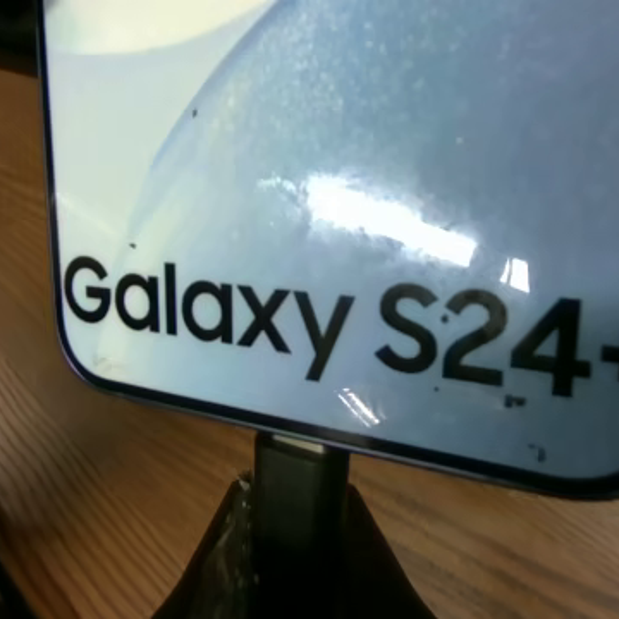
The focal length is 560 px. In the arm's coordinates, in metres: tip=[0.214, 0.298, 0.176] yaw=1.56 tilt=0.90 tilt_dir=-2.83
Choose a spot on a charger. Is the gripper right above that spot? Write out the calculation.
Charger: pixel (289, 465)
Where the gripper would land: (462, 535)
Gap right in the image: about 0.009 m (measured in the arm's xy plane; from this camera angle, the point appears left of the landing spot)
Gap up in the image: about 0.004 m
Image right, in the arm's axes = (cos(yaw), sin(yaw)) = (cos(1.56), sin(1.56)) = (0.011, 1.000)
Image up, in the arm's axes = (-sin(yaw), cos(yaw)) = (-1.000, 0.011)
Move = gap right * image right + gap up * image up = 0.009 * (0.011, 1.000) + 0.004 * (-1.000, 0.011) = (-0.004, 0.009) m
Target = tip + move = (0.214, 0.298) + (-0.004, 0.009) = (0.210, 0.307) m
Distance to move = sqrt((-0.004)^2 + 0.009^2) = 0.010 m
Lined up (within 0.02 m)? 0.010 < 0.02, so yes
